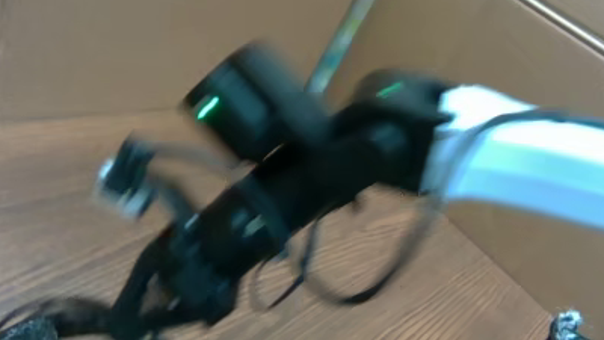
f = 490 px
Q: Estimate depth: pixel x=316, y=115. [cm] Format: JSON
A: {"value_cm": 32.7}
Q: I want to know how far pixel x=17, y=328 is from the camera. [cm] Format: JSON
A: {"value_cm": 8.5}
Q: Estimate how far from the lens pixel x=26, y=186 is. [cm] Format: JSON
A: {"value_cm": 63.1}
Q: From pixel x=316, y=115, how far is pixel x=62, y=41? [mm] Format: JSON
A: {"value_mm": 513}
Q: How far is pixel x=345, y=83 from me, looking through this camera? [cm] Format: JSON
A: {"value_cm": 119.3}
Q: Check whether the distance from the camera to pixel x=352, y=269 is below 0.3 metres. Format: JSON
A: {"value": false}
